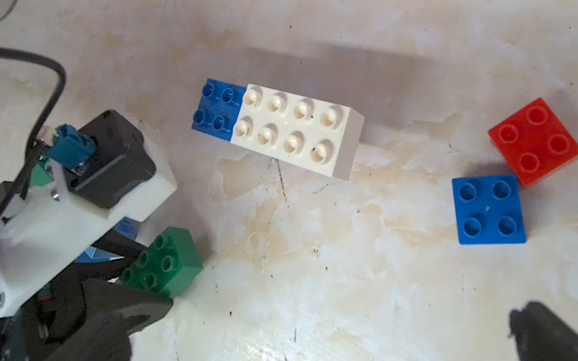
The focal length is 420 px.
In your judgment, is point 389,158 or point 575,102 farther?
point 389,158

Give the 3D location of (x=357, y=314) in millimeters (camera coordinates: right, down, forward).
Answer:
(42, 72, 267)

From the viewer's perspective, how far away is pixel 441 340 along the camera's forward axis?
242mm

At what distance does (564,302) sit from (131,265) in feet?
0.890

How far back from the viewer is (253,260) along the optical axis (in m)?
0.309

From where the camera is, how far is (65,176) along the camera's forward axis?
9.13 inches

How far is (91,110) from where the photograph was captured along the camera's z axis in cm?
42.7

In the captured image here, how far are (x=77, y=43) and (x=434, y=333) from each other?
1.434ft

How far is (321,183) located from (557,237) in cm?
14.1

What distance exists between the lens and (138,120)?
391 millimetres

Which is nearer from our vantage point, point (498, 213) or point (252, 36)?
point (498, 213)

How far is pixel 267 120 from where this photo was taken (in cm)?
22.8

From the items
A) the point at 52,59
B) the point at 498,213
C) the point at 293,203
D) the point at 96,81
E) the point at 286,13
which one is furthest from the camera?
the point at 52,59

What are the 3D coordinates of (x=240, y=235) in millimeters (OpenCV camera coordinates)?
(-34, 34, 318)

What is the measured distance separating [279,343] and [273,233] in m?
0.063

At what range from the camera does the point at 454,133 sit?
249 millimetres

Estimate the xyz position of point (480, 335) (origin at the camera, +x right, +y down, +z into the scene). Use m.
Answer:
(0.102, 0.074, 0.232)

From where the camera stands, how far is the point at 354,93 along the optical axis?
0.286 meters

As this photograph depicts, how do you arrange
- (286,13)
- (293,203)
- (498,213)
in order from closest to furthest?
(498,213)
(293,203)
(286,13)

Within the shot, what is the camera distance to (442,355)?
0.790 ft

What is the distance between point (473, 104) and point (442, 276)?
9.7 cm

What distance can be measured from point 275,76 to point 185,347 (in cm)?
19.2

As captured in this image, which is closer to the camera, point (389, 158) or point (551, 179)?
point (551, 179)
